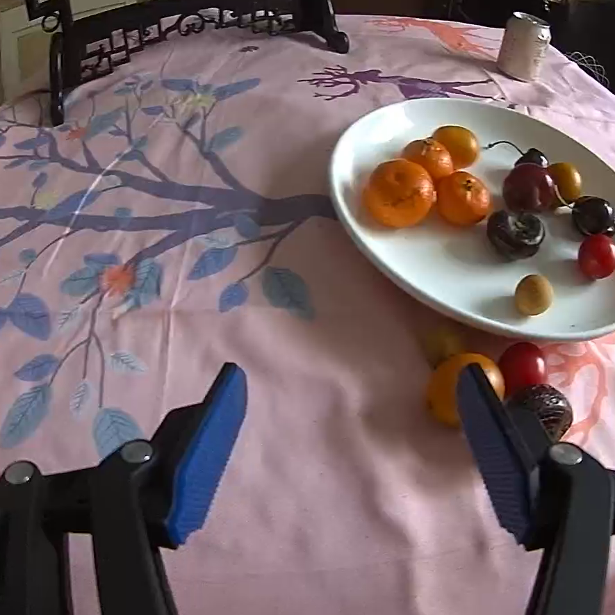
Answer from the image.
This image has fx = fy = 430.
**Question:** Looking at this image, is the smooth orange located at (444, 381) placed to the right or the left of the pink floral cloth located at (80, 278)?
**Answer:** right

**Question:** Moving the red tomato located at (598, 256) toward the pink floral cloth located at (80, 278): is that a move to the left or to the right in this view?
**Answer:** left

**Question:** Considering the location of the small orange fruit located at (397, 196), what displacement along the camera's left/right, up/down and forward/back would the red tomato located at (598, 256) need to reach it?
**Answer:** 5.4 inches to the left; 1.4 inches up; 0.3 inches forward

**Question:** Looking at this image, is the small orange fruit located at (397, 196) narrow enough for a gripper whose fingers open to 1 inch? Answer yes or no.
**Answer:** no

